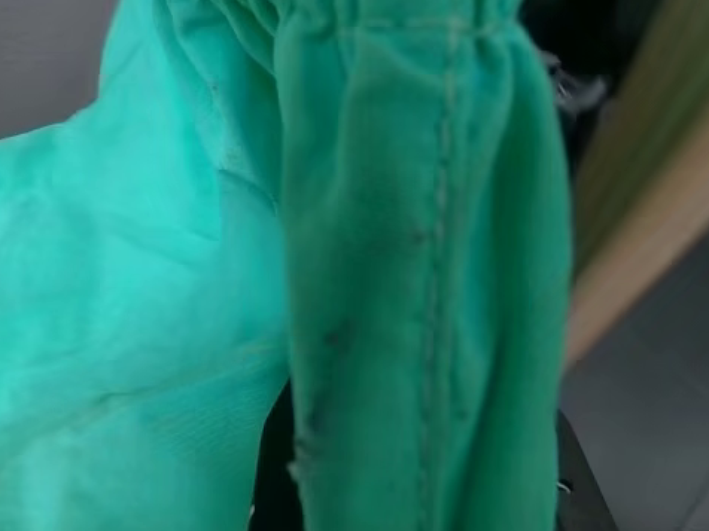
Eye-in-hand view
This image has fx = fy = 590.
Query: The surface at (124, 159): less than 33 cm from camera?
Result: Yes
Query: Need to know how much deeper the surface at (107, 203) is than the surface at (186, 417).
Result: 6.1 cm
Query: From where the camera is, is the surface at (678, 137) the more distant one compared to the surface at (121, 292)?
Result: No
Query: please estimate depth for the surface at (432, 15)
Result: 5.8 cm
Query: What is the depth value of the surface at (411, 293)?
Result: 6.2 cm
